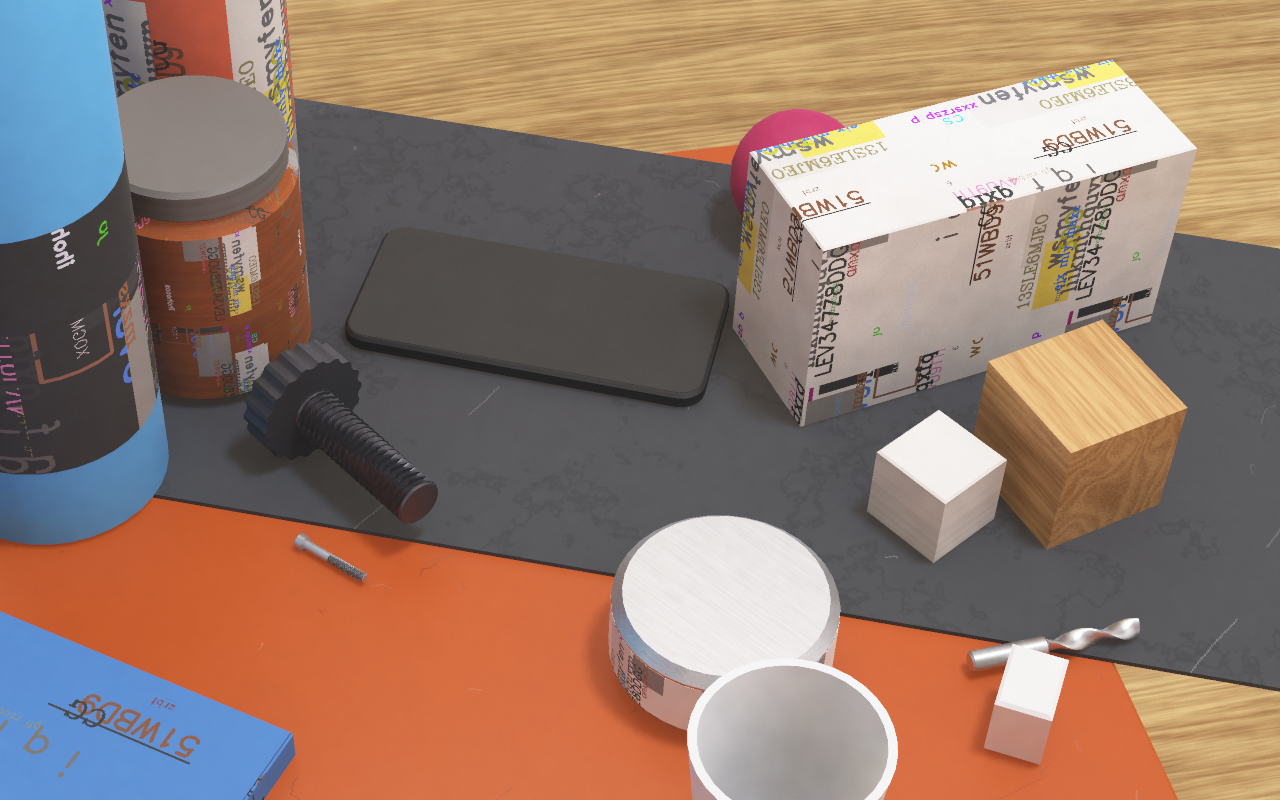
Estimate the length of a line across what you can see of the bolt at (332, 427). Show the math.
True size ≈ 8.8 cm
Edges: (264, 367), (429, 511)
Size in the image = √((429 - 264)² + (511 - 367)²) = 219 px
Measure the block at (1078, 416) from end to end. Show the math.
True size ≈ 7.8 cm
Edges: (1047, 340), (1120, 519)
Size in the image = √((1120 - 1047)² + (519 - 340)²) = 193 px
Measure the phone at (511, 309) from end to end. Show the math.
True size ≈ 15.7 cm
Edges: (363, 283), (717, 347)
Size in the image = √((717 - 363)² + (347 - 283)²) = 360 px
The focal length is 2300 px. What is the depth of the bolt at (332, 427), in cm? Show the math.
Distance = focal length · true size / size in the image = 2300 · 8.8 / 219 = 92.4 cm
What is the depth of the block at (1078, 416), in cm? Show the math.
Distance = focal length · true size / size in the image = 2300 · 7.8 / 193 = 93.0 cm
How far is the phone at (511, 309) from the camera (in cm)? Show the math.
Distance = focal length · true size / size in the image = 2300 · 15.7 / 360 = 100.3 cm
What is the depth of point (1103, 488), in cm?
90.8
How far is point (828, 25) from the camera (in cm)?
226.3
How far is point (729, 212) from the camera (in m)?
1.06
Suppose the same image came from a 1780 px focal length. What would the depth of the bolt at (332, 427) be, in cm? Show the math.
Distance = focal length · true size / size in the image = 1780 · 8.8 / 219 = 71.5 cm
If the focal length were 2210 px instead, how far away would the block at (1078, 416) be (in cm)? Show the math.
Distance = focal length · true size / size in the image = 2210 · 7.8 / 193 = 89.3 cm
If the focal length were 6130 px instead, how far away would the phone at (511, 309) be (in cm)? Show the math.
Distance = focal length · true size / size in the image = 6130 · 15.7 / 360 = 267.3 cm
